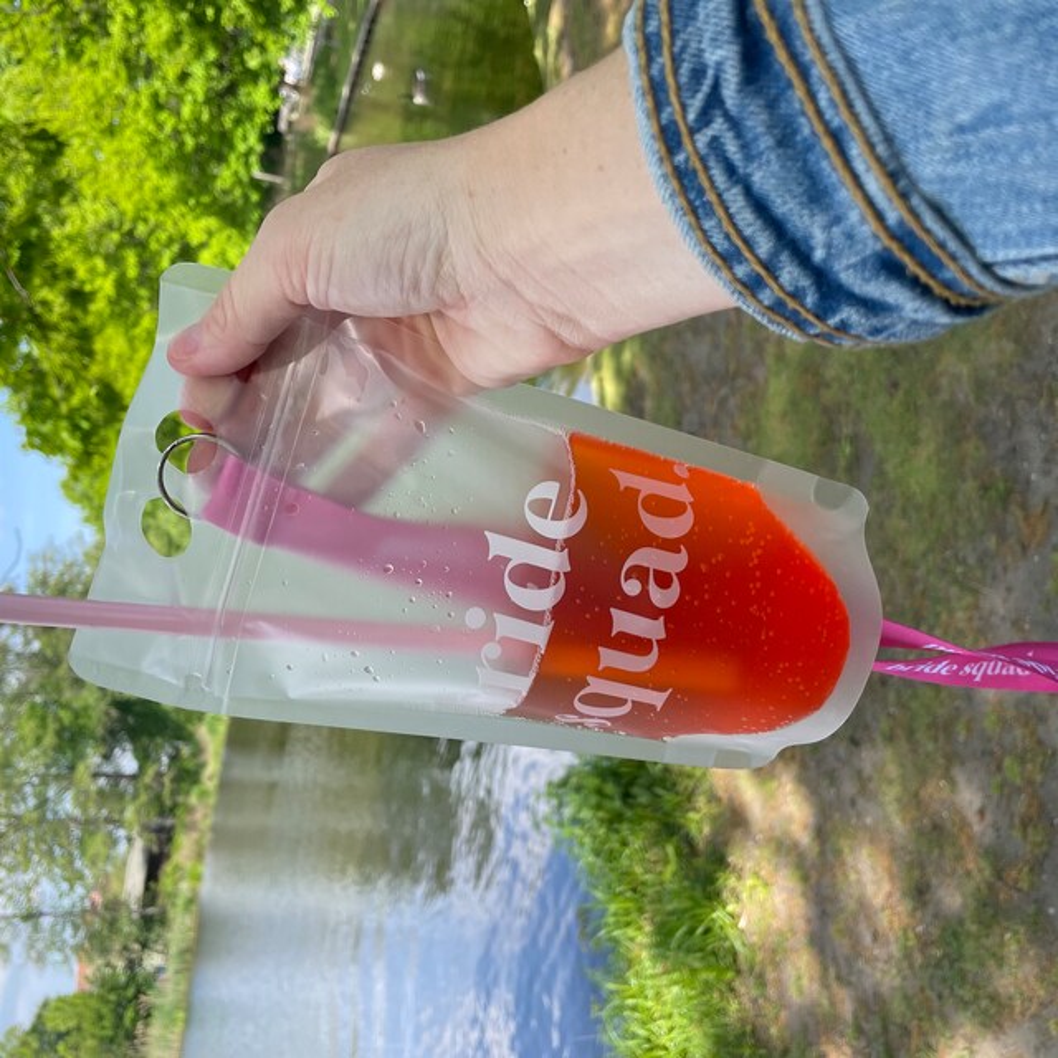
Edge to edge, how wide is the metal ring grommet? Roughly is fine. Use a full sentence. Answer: For the metal ring grommet, the width is 0.02 m.
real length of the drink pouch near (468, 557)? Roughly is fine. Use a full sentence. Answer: From one end to the other, the drink pouch near (468, 557) is roughly 0.23 m.
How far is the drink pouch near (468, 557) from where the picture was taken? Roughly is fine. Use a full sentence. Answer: The estimated depth of the drink pouch near (468, 557) from the camera is 0.47 m.
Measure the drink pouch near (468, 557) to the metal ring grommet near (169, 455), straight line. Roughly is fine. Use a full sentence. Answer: distance from the drink pouch near (468, 557) to the metal ring grommet near (169, 455) is roughly 0.09 m
